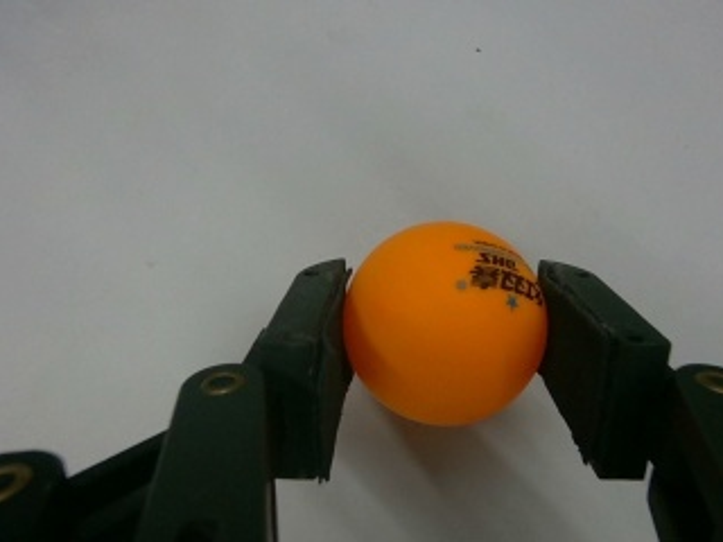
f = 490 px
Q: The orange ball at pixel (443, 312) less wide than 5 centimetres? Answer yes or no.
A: Yes
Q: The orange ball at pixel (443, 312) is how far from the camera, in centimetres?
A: The estimated depth of the orange ball at pixel (443, 312) from the camera is 7.6 centimetres.
